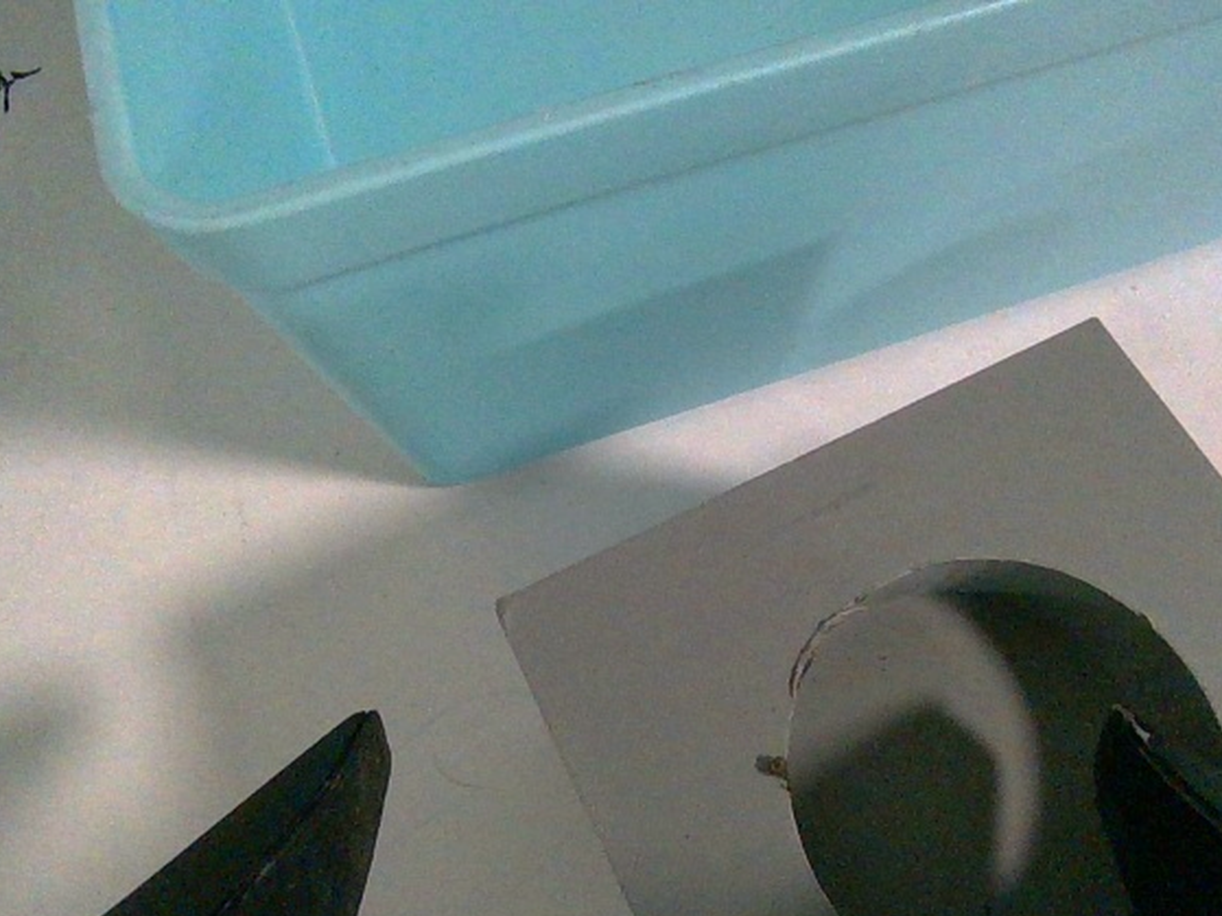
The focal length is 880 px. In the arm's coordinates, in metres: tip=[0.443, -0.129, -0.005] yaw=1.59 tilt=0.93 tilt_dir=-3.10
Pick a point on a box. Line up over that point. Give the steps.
Box: pixel (545, 228)
Where the gripper would land: (720, 721)
Gap right in the picture ≈ -0.023 m
Gap up in the picture ≈ 0.063 m
Picture right, in the arm's axes = (cos(yaw), sin(yaw)) = (cos(1.59), sin(1.59)) = (-0.019, 1.000)
Picture up, in the arm's axes = (-sin(yaw), cos(yaw)) = (-1.000, -0.019)
Move = gap right × picture right + gap up × picture up = -0.023 × (-0.019, 1.000) + 0.063 × (-1.000, -0.019) = (-0.063, -0.024) m
Target = tip + move = (0.443, -0.129) + (-0.063, -0.024) = (0.380, -0.153) m
Length of the move = √((-0.063)² + (-0.024)²) = 0.067 m
Lined up to begin with (within 0.02 m)? 0.067 ≥ 0.02, so no
